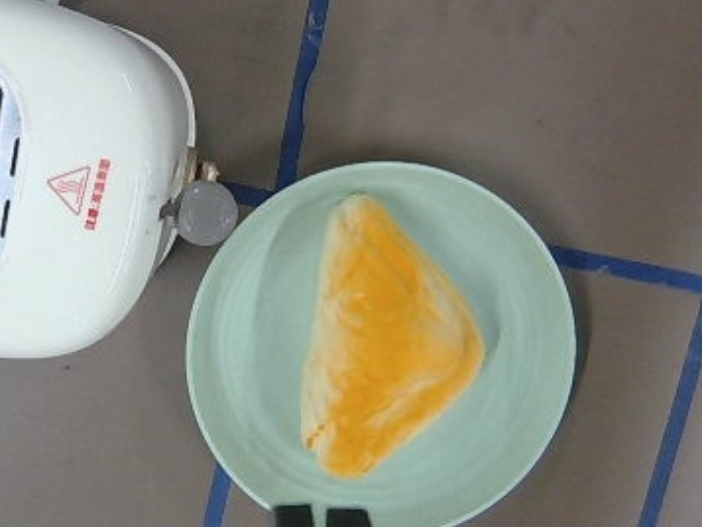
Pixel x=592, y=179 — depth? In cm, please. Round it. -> 50 cm
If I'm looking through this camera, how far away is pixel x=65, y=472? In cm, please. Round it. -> 49 cm
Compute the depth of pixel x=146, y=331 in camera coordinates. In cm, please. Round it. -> 48 cm
